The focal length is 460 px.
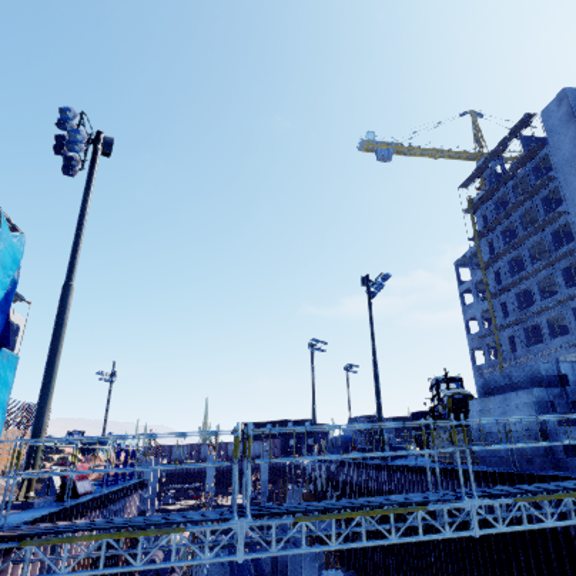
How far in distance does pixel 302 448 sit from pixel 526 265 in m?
42.7

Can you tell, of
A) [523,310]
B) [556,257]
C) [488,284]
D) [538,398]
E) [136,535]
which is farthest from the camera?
[488,284]

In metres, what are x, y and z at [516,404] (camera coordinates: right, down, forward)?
(7.33, 3.59, 14.50)

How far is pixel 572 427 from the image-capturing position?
39.4 ft

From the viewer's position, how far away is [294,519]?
8.02m

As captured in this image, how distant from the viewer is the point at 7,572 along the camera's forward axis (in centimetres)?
865

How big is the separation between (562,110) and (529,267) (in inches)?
661

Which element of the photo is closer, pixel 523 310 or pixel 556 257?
pixel 556 257

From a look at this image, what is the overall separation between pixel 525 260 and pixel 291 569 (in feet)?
125

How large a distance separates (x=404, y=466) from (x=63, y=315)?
1646cm

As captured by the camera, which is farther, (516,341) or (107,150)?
(516,341)

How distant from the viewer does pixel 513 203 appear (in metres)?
47.6

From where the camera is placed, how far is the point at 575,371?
46.4ft

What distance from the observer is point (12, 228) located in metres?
34.2

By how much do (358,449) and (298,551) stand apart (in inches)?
1024

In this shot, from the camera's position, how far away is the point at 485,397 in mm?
17457

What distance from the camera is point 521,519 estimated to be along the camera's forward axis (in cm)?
1359

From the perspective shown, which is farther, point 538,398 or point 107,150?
point 107,150

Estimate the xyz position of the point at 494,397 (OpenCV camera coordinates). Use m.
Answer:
(7.19, 3.66, 15.83)

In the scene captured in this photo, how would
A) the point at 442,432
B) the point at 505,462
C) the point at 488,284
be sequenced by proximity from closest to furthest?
the point at 505,462 → the point at 442,432 → the point at 488,284

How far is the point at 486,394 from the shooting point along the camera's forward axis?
56.9 ft

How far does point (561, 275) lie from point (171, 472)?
185ft

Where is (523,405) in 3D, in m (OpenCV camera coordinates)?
(7.37, 3.55, 14.14)
